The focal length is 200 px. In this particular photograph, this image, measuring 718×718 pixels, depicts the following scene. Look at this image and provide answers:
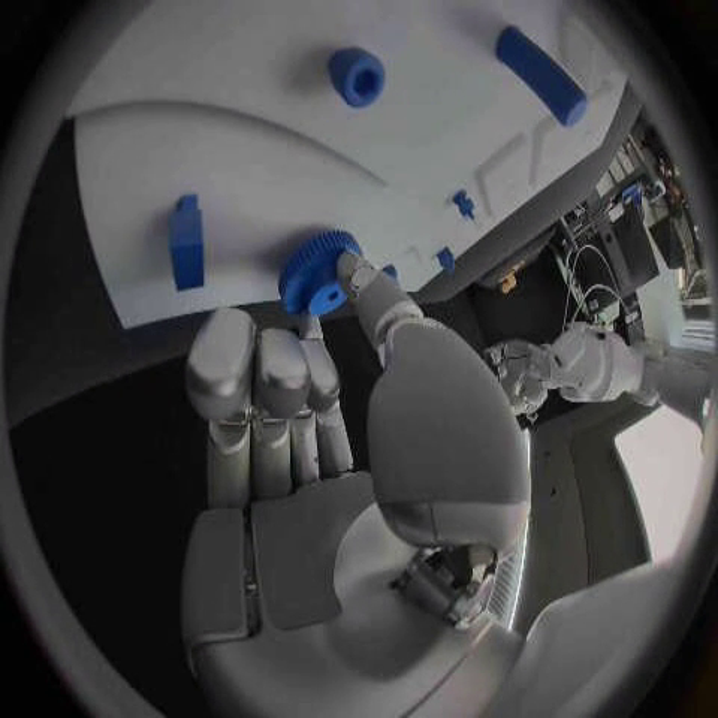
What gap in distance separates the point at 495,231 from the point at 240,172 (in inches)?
15.19

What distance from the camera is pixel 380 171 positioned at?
9.9cm

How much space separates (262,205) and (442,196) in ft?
0.461

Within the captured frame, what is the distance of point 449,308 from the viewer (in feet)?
5.860

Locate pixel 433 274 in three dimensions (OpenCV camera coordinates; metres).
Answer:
(0.136, -0.115, 0.321)

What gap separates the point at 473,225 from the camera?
0.692 ft

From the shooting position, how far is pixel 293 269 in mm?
122

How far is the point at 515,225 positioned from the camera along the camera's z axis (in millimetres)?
286

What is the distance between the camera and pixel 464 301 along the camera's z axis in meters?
2.311

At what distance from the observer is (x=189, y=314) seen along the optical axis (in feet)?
0.388

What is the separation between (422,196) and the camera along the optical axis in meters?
0.133

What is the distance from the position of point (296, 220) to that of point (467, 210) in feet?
0.467

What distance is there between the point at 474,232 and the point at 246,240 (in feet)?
0.928

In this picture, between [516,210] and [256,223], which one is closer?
[256,223]

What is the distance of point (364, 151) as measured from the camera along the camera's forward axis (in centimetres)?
8.4

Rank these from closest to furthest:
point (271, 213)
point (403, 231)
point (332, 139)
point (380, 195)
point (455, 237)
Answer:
point (332, 139), point (271, 213), point (380, 195), point (403, 231), point (455, 237)

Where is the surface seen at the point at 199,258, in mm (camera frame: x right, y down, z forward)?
(-56, -29, 58)

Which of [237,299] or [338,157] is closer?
[338,157]

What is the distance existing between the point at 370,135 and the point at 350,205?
0.137 feet

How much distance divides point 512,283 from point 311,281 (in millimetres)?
2188

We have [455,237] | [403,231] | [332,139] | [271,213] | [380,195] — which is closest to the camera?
[332,139]

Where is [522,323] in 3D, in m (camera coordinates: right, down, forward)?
(2.189, -0.350, 2.057)

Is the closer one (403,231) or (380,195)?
(380,195)
